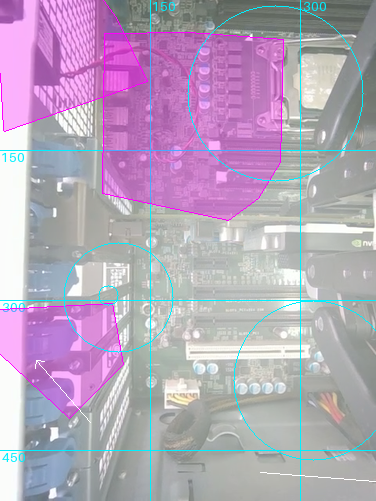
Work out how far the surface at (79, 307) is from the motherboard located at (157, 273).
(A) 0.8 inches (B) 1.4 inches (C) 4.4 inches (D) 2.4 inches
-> (C)
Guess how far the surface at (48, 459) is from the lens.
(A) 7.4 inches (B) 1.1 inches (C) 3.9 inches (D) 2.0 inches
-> (C)
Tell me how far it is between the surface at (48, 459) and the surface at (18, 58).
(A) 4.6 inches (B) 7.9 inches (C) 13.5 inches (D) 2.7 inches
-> (A)
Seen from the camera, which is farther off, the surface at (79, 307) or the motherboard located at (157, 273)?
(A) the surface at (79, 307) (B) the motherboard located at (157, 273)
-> (B)
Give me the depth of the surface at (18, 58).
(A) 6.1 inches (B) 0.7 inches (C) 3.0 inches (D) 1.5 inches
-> (C)
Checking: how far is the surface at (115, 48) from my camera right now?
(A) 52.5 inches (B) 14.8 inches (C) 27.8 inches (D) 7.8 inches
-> (D)
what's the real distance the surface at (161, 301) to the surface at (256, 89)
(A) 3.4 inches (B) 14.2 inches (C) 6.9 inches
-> (C)
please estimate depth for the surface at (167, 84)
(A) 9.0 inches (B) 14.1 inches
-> (A)
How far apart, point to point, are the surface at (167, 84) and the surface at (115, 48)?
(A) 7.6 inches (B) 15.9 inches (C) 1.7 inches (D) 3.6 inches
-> (C)
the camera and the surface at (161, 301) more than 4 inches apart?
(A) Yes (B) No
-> (A)
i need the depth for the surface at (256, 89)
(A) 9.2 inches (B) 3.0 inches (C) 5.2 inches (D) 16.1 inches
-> (A)
